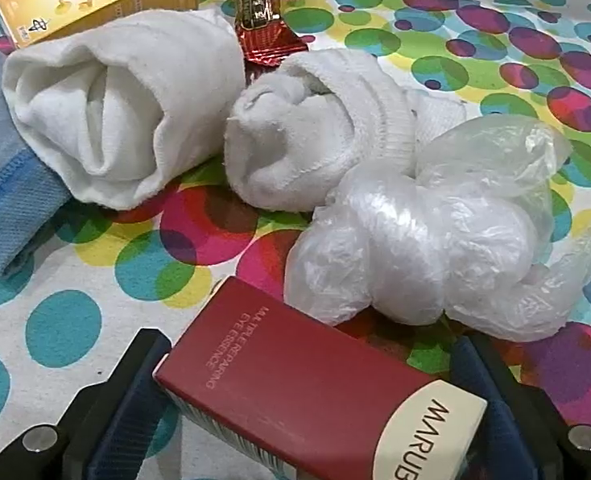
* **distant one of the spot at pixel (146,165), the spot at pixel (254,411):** spot at pixel (146,165)
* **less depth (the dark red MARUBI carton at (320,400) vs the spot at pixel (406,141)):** dark red MARUBI carton at (320,400)
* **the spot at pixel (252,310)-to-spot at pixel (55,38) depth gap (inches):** 2.8
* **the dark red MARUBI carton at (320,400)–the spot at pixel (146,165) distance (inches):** 2.9
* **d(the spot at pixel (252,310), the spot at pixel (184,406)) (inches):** 1.0
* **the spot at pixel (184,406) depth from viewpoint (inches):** 3.9
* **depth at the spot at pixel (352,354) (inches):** 3.7
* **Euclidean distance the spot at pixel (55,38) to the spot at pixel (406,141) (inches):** 5.7
